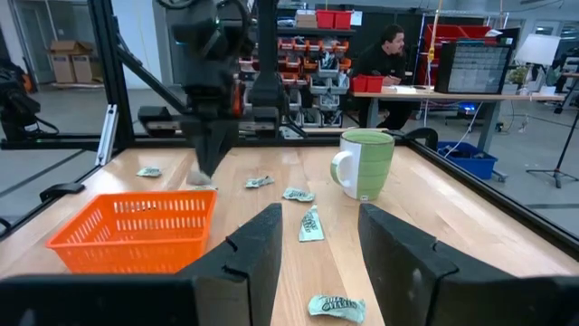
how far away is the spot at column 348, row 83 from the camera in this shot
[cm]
The estimated depth of the spot at column 348, row 83 from the camera is 221.5cm.
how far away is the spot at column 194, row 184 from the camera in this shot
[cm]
The estimated depth of the spot at column 194, row 184 from the camera is 54.0cm.
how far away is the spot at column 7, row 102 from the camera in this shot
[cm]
The estimated depth of the spot at column 7, row 102 from the camera is 63.3cm.
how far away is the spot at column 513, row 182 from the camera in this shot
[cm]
The estimated depth of the spot at column 513, row 182 from the camera is 258.0cm.
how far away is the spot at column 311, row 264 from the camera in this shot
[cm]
The estimated depth of the spot at column 311, row 264 from the camera is 34.6cm.
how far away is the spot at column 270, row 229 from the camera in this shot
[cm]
The estimated depth of the spot at column 270, row 229 from the camera is 8.2cm.
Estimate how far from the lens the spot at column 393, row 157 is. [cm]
The camera sees the spot at column 393, row 157 at a depth of 69.8cm.
